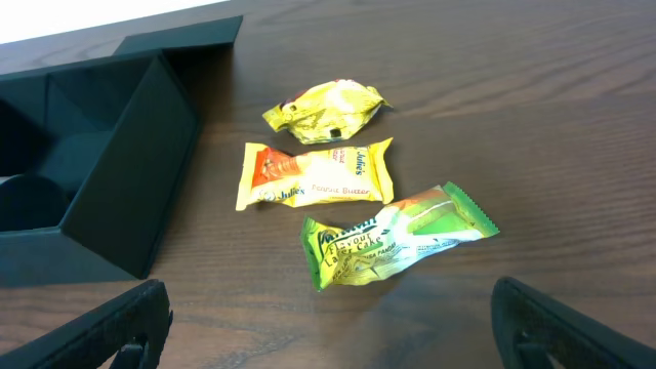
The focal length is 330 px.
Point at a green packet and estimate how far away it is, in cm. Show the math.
Pixel: (422, 224)
Edge pixels: (392, 203), (407, 266)
Apparent size = sqrt((407 - 392)**2 + (266 - 203)**2) = 65 px
Real size ~ 4.3 cm
Distance = focal length * real size / apparent size = 330 * 4.3 / 65 = 21.8 cm
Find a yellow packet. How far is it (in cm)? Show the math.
Pixel: (335, 174)
Edge pixels: (242, 176), (386, 171)
Apparent size = sqrt((386 - 242)**2 + (176 - 171)**2) = 144 px
Real size ~ 11.3 cm
Distance = focal length * real size / apparent size = 330 * 11.3 / 144 = 25.9 cm
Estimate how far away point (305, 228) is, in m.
0.216
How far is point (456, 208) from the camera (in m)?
0.221
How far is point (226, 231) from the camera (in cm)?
26.0
